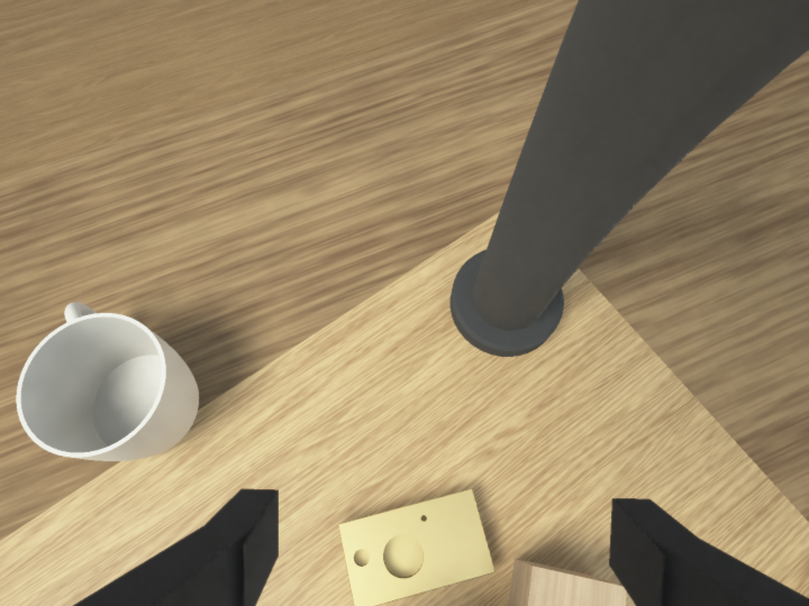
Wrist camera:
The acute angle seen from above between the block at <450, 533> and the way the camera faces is 75 deg.
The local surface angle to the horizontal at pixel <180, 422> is 84 deg.
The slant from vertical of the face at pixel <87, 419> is 10 deg.
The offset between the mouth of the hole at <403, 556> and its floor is 1.0 cm.
